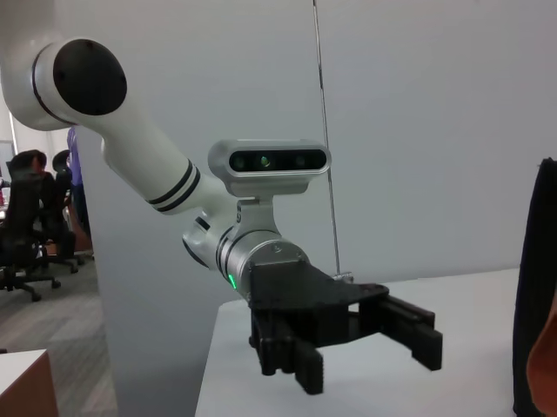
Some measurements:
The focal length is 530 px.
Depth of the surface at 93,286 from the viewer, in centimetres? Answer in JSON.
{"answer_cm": 343.1}
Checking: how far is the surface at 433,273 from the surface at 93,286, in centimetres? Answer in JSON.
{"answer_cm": 300.8}
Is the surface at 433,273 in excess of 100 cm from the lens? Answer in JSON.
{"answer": false}
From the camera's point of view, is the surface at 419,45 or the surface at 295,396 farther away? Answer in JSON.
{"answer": "surface at 419,45"}
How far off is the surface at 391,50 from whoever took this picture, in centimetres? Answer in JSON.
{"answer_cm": 78.0}
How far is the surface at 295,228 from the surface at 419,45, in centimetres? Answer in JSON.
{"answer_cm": 32.7}
